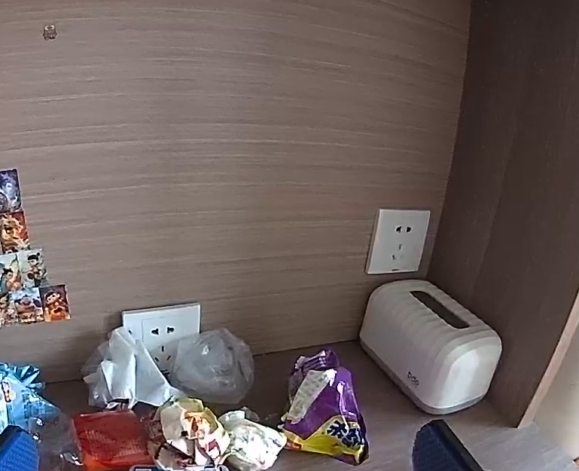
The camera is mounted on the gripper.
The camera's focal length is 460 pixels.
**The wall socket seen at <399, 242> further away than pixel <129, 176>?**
Yes

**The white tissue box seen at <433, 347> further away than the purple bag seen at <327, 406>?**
Yes

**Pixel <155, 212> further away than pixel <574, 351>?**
No

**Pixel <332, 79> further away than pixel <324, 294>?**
No

